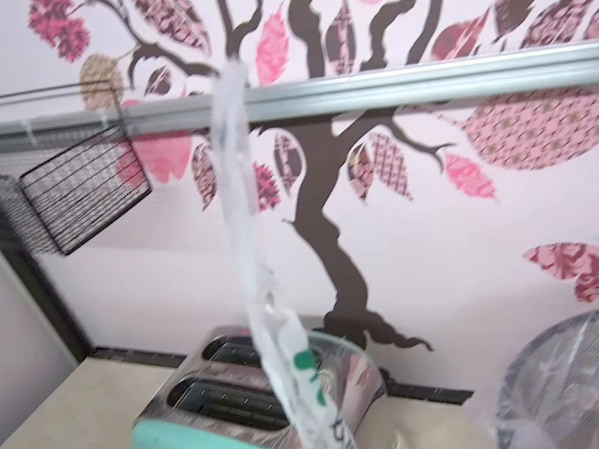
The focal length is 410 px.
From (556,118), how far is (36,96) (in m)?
0.653

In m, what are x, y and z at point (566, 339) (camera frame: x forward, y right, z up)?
(0.283, 0.203, -0.081)

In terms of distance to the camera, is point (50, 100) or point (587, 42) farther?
point (50, 100)

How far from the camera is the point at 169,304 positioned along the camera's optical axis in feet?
2.499

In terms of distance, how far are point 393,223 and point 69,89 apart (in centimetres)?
45.2

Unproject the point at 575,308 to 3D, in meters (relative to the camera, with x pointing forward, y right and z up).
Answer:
(0.481, 0.355, -0.099)

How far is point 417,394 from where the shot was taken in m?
0.609

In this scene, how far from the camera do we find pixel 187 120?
52.1 cm

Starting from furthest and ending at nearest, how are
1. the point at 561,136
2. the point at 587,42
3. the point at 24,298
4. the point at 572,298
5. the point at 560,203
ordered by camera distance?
the point at 24,298
the point at 572,298
the point at 560,203
the point at 561,136
the point at 587,42

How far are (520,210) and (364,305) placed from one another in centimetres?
25.7

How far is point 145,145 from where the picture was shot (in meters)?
0.614

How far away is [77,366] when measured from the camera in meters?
0.906

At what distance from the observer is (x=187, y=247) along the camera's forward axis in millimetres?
680

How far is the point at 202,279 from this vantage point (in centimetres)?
70.2

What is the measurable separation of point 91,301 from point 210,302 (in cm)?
27.1

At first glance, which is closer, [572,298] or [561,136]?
[561,136]

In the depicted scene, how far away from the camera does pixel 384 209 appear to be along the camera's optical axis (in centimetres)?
52.2
